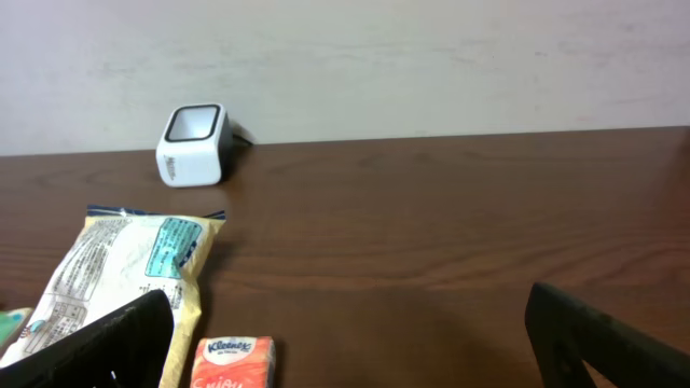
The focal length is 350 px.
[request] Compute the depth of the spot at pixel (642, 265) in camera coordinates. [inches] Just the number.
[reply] 13
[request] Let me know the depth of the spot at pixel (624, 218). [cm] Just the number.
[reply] 38
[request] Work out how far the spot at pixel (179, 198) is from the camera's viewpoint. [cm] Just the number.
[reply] 48
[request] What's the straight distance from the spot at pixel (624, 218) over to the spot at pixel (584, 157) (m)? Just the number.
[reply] 0.15
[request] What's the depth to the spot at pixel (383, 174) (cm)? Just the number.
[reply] 50
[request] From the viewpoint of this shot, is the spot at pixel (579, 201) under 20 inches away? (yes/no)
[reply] yes
